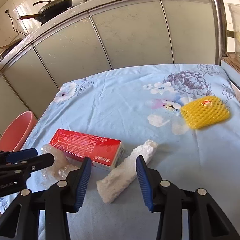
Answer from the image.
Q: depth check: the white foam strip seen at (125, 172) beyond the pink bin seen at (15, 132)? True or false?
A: false
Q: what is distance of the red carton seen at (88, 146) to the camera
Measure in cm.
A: 18.5 cm
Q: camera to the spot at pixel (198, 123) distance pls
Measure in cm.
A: 16.3 cm
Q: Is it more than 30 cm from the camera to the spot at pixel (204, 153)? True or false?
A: false
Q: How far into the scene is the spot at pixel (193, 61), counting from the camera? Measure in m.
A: 0.704 m
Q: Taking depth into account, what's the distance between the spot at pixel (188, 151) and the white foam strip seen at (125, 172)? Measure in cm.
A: 9.2 cm
